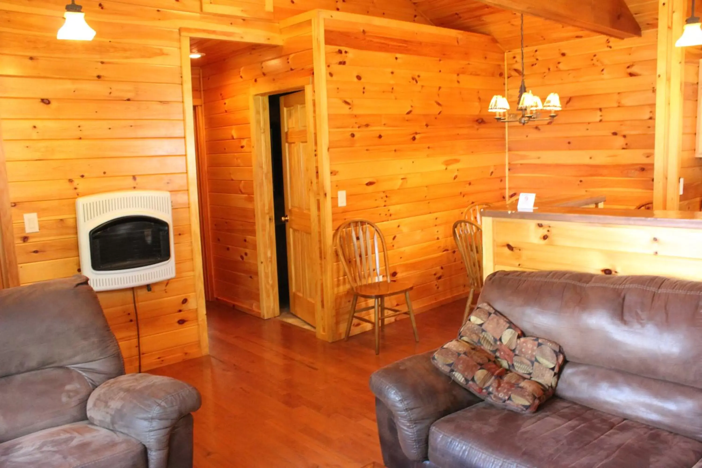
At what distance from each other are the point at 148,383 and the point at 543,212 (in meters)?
2.03

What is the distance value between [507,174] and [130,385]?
456 cm

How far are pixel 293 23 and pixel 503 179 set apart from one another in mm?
2679

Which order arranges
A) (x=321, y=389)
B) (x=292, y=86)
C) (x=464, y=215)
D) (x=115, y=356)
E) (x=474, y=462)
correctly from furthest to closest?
(x=464, y=215), (x=292, y=86), (x=321, y=389), (x=115, y=356), (x=474, y=462)

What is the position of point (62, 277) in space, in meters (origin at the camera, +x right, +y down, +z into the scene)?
(-1.73, 0.26, 3.78)

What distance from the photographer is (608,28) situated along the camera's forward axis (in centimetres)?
456

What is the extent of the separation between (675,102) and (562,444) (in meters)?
3.64

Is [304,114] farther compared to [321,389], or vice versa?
[304,114]

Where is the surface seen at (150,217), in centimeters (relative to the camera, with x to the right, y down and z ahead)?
(-126, -11, 395)

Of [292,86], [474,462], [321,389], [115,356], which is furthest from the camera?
[292,86]

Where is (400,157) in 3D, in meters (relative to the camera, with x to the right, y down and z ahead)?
(0.40, -0.63, 5.13)

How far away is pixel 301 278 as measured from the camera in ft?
17.4

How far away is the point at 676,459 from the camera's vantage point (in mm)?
2051

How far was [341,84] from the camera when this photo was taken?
4.61 meters

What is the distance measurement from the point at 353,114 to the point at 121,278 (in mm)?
2036

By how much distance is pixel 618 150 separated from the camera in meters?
5.40

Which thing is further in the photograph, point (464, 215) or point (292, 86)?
point (464, 215)

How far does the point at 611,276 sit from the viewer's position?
2693 mm

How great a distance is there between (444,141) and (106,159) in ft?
9.36

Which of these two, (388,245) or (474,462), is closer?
(474,462)

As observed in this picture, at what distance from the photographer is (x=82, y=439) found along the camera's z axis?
7.75 ft

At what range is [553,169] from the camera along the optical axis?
5902mm

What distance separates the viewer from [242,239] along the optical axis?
220 inches
